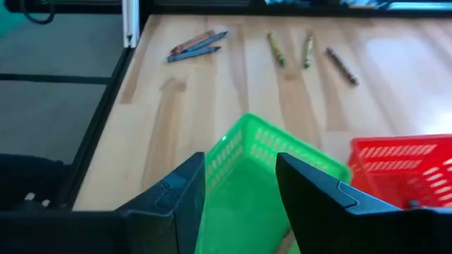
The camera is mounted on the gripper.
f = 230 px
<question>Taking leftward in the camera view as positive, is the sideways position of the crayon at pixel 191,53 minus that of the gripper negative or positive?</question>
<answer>positive</answer>
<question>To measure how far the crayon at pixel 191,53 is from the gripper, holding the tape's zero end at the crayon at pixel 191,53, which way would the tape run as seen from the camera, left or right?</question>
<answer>right</answer>
